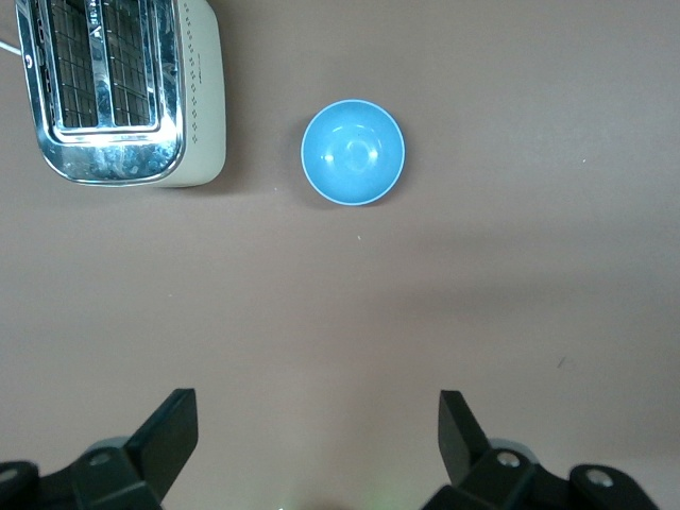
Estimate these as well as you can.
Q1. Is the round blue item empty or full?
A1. It is empty.

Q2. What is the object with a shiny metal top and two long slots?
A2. A toaster

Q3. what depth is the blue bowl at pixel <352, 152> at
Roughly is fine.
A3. Roughly 567 millimetres.

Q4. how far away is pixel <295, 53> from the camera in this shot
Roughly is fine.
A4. Roughly 567 millimetres from the viewpoint.

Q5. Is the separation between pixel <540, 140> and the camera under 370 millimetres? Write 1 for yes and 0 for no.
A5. 0

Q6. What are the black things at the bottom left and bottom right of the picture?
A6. They are the fingers of the gripper.

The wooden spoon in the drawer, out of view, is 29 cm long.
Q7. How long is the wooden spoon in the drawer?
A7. The wooden spoon is 29 cm long.

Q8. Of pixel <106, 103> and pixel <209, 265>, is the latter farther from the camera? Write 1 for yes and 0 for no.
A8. 1

